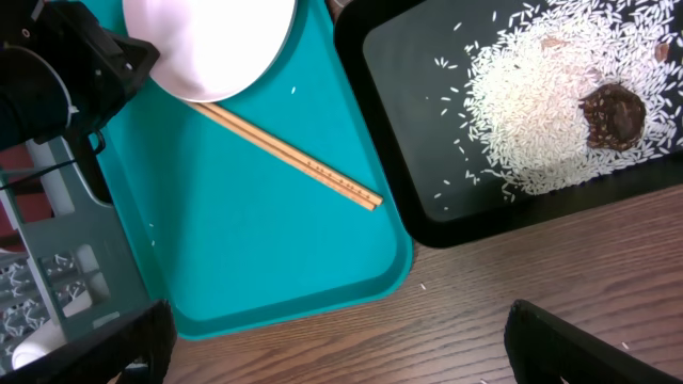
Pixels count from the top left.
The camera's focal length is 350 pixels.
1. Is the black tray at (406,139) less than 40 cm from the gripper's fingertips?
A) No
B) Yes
B
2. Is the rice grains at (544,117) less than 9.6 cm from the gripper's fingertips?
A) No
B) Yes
A
